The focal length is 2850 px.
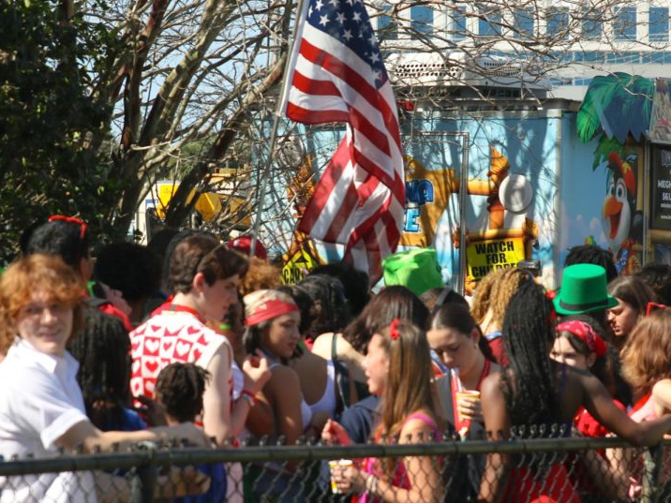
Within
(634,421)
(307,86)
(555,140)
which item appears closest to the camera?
(634,421)

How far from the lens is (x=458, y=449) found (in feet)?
29.0

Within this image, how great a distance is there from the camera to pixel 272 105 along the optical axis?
75.2 ft

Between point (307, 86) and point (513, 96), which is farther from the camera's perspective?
point (513, 96)

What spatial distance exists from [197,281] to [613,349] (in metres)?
2.40

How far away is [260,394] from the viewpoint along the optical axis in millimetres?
10450

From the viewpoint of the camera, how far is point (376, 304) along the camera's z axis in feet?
39.1

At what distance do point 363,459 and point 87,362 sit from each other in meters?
0.91

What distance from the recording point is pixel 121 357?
29.3ft

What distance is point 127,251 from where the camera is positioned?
39.3ft

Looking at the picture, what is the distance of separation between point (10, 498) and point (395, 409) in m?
2.17

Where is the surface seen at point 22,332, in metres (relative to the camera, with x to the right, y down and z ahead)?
(-0.91, 0.23, 8.34)

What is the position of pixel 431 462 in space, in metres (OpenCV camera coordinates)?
(0.31, 0.67, 9.12)

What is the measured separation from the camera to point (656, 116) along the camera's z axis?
80.6ft

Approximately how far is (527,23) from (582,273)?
12.5 meters

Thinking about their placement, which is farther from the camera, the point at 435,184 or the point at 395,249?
the point at 435,184

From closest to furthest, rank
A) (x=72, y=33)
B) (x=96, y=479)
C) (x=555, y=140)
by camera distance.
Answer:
(x=96, y=479) < (x=72, y=33) < (x=555, y=140)

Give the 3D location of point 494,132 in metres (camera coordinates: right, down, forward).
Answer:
(1.32, -0.99, 23.73)

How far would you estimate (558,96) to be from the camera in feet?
81.7

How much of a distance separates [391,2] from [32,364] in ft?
54.2

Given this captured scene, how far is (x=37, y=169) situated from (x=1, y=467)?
1238 cm

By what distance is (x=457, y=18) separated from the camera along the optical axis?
24832 millimetres

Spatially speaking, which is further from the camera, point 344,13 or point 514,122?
point 514,122
